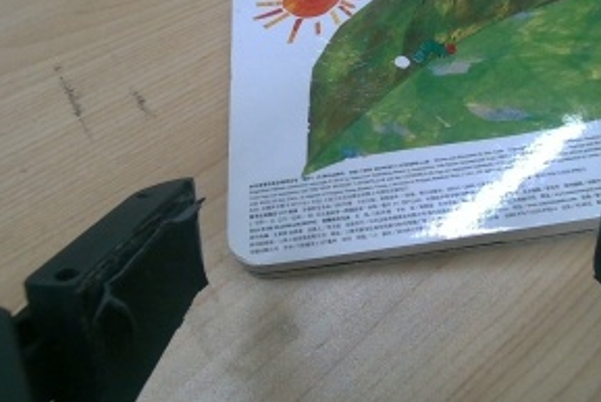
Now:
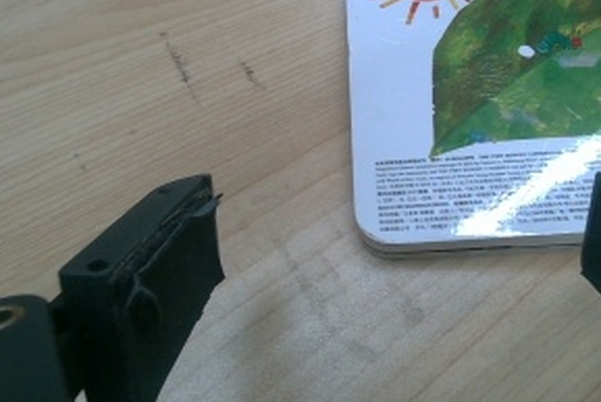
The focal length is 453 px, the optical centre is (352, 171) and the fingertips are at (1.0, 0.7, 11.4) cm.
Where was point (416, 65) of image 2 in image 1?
[295, 84]
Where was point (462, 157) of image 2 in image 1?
[332, 173]
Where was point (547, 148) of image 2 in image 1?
[415, 159]
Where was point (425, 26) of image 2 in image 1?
[306, 43]
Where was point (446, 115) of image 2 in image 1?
[320, 132]
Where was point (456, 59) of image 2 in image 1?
[334, 75]
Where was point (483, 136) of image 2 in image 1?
[354, 151]
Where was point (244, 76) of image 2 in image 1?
[136, 105]
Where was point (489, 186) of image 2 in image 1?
[357, 201]
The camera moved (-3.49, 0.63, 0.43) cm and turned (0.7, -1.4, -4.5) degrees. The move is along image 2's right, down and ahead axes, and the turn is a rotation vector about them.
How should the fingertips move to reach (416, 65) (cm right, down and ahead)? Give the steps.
In image 1: (295, 84)
Lens distortion: small
Without the rotation = (295, 84) rotated by (-0.7, 1.4, 4.5) degrees = (313, 86)
Shift in x = 313 - 416 = -103 px
Pixels from centre = 313 - 352 = -39 px
Depth = (focal length × move right - pixels from centre × move ahead) / shift = (453 × (-3.49) - (-39) × 0.43) / (-103) = (-1580.97 - (-16.77)) / (-103) = -1564.2 / (-103) = 15.2 cm
Right of the camera = (x - centre x) × depth / focal length = (416 - 352) × 15.2 / 453 = 2.1 cm
Down from the camera = (y - centre y) × depth / focal length = (65 - 171) × 15.2 / 453 = -3.6 cm
Offset = (right, down, depth) - fingertips = (2.1, -3.6, 15.2) - (1.0, 0.7, 11.4) = (1.1, -4.3, 3.8) cm
If I closed now, would that point be between the fingertips? no
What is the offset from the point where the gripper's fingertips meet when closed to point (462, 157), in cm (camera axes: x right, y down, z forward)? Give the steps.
In image 1: (332, 173)
Lens distortion: small
Without the rotation = (332, 173) rotated by (-0.7, 1.4, 4.5) degrees = (343, 177)
Shift in x = 343 - 462 = -119 px
Pixels from centre = 343 - 352 = -9 px
Depth = (focal length × move right - pixels from centre × move ahead) / shift = (453 × (-3.49) - (-9) × 0.43) / (-119) = (-1580.97 - (-3.87)) / (-119) = -1577.1 / (-119) = 13.3 cm
Right of the camera = (x - centre x) × depth / focal length = (462 - 352) × 13.3 / 453 = 3.2 cm
Down from the camera = (y - centre y) × depth / focal length = (157 - 171) × 13.3 / 453 = -0.4 cm
Offset = (right, down, depth) - fingertips = (3.2, -0.4, 13.3) - (1.0, 0.7, 11.4) = (2.2, -1.1, 1.9) cm
If I closed now, would that point be between the fingertips? no
